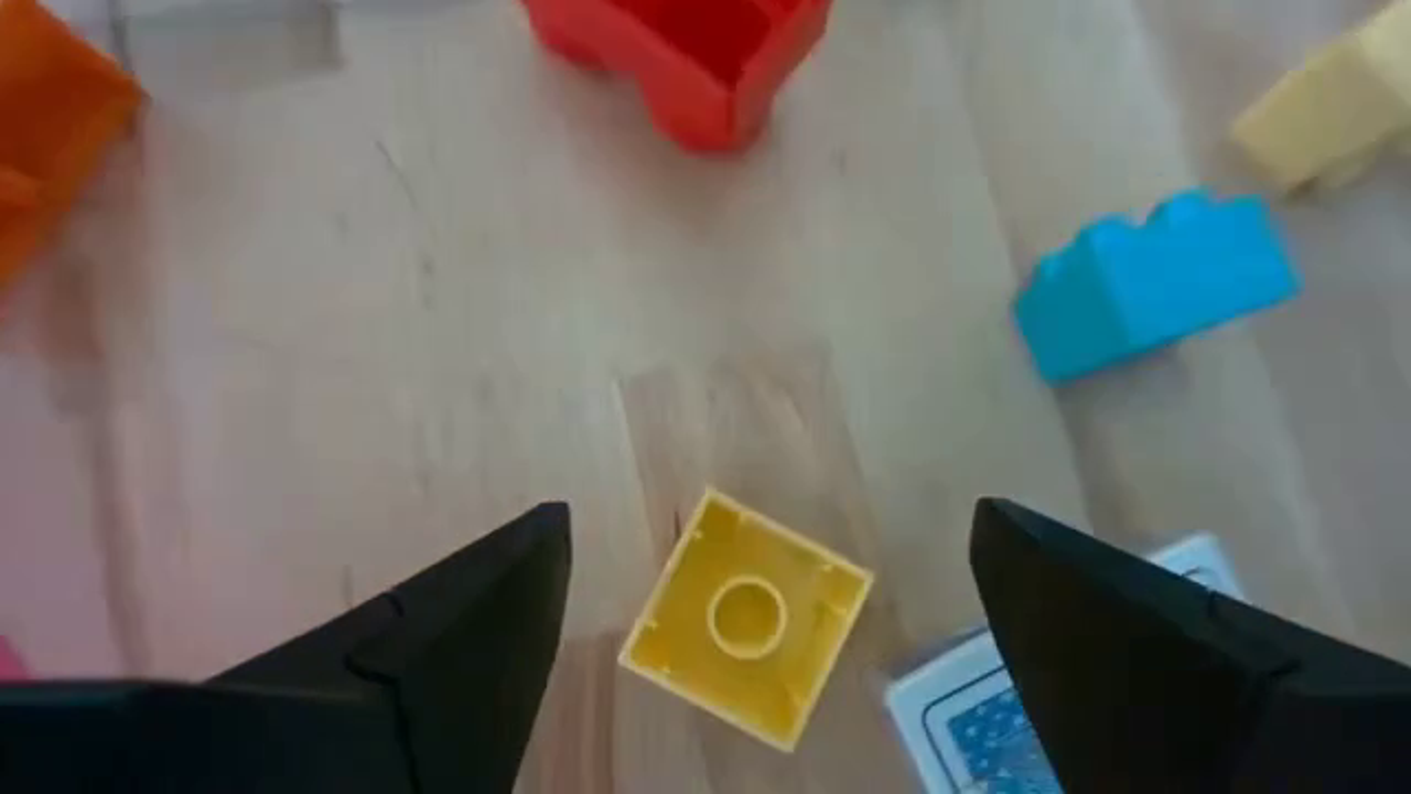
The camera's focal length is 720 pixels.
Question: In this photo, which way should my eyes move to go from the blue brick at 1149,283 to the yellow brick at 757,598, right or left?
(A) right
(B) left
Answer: B

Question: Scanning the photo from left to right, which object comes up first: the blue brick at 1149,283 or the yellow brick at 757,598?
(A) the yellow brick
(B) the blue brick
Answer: A

